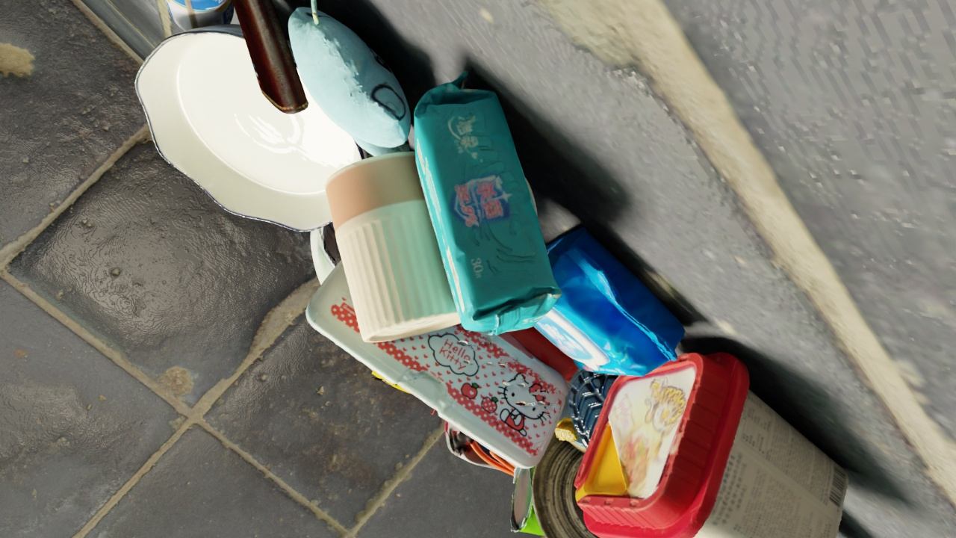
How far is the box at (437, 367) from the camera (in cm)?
52.4
